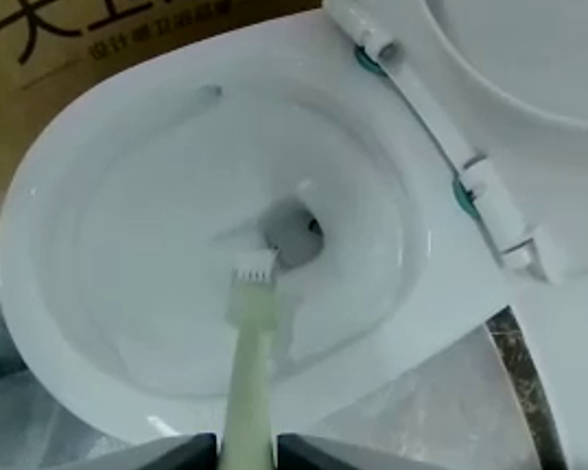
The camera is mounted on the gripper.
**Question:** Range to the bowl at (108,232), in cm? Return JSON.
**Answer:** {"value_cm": 32.9}

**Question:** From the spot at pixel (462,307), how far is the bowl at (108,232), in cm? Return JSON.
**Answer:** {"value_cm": 35.7}

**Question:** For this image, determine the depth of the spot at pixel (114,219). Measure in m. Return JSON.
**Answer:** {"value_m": 0.337}

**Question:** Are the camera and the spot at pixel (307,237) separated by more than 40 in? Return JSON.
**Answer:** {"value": false}

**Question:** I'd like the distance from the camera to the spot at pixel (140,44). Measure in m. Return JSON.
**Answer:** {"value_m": 0.372}

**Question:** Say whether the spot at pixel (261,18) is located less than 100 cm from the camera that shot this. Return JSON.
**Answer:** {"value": true}

